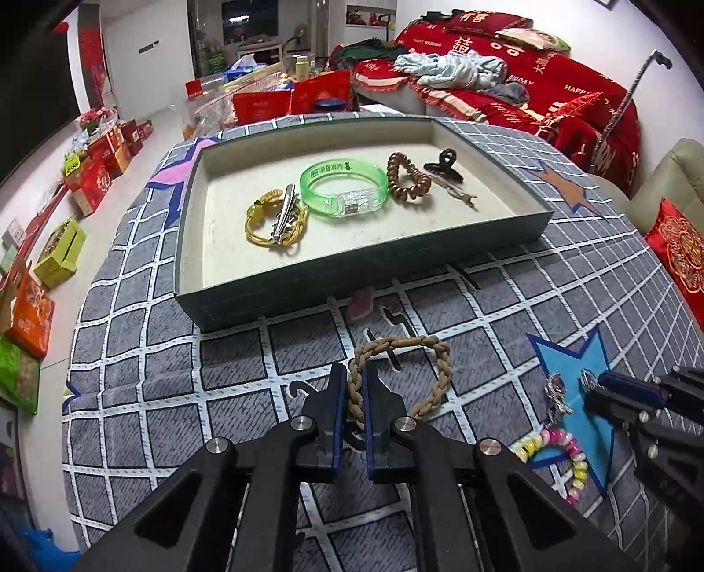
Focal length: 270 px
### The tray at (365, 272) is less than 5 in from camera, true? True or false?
False

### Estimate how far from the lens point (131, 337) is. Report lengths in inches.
That's 5 in.

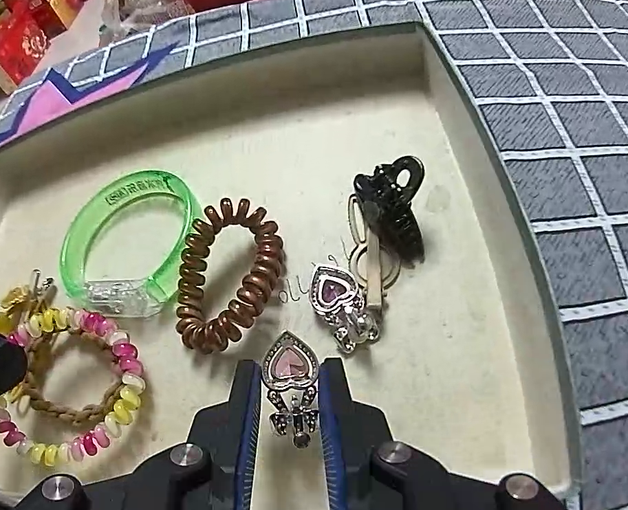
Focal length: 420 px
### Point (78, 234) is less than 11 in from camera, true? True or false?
True

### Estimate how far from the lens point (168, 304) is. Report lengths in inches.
That's 7 in.

